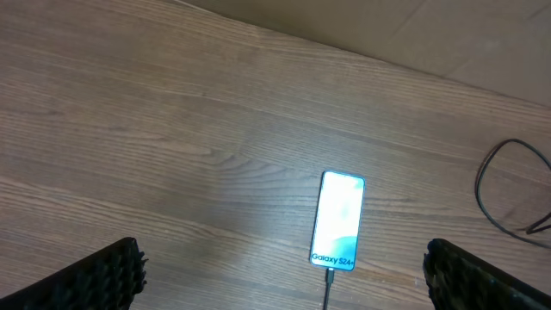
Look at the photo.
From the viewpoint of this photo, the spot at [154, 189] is eighteen inches away.
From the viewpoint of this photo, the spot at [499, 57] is nineteen inches away.
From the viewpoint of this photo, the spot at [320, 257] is eighteen inches away.
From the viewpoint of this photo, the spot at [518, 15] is fifteen inches away.
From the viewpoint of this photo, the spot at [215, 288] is seventeen inches away.
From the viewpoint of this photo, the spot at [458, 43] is eighteen inches away.
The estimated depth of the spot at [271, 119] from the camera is twenty inches.
